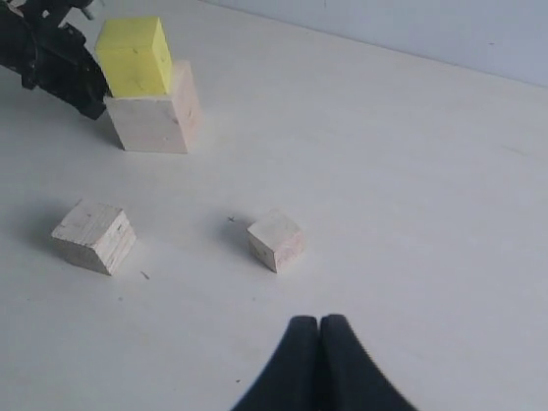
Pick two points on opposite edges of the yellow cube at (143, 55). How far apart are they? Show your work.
Physical size ≈ 7.3 cm
Opposite edges: (98, 59), (169, 54)
Size in the image = √((169 - 98)² + (59 - 54)²) = 71 px
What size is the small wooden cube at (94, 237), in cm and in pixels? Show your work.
Physical size ≈ 7.5 cm
Opposite edges: (74, 265), (116, 208)
Size in the image = √((116 - 74)² + (265 - 208)²) = 71 px
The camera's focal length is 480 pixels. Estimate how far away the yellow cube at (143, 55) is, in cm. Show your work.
Distance = focal length · physical size / size in the image = 480 · 7.3 / 71 = 49.4 cm
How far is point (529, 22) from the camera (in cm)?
61.4
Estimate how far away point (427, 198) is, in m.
0.547
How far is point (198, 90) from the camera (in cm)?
67.5
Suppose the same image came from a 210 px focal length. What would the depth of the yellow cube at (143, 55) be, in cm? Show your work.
Distance = focal length · physical size / size in the image = 210 · 7.3 / 71 = 21.6 cm
